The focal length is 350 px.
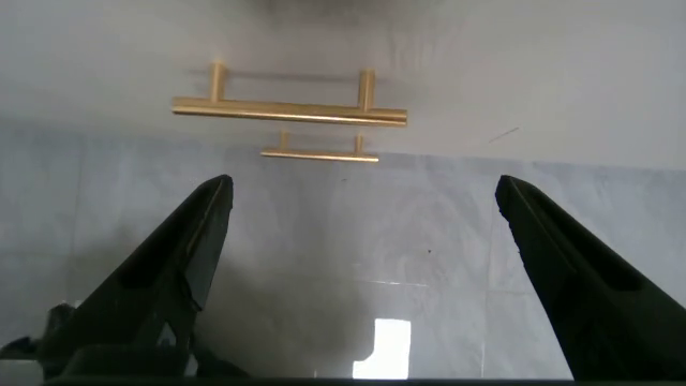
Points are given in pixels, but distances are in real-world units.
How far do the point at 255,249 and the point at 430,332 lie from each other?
34.0 centimetres

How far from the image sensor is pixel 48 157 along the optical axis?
2.100 ft

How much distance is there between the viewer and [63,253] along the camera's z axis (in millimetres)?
633

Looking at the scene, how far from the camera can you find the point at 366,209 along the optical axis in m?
0.600

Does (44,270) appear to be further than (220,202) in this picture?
Yes

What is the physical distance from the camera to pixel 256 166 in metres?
0.611

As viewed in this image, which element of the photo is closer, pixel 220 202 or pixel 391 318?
pixel 220 202

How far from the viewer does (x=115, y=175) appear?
62.8 cm

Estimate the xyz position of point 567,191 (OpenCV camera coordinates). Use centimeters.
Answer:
(38.1, -0.3, 58.3)

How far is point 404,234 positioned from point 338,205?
124mm

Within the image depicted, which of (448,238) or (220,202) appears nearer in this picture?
(220,202)

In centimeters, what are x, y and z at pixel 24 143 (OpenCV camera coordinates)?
(-59.0, -9.4, 64.5)

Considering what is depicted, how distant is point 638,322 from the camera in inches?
2.88

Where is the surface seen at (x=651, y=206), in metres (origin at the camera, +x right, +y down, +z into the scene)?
(0.518, 0.022, 0.576)

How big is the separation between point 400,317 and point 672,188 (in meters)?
0.505

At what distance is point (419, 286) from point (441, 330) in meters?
0.089

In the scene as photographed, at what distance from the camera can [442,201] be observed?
0.594 m

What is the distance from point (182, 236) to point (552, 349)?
2.357 ft

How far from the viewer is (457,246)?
59.5 centimetres

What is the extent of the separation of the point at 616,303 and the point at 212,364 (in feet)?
2.338

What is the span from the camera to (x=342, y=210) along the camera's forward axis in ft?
1.976
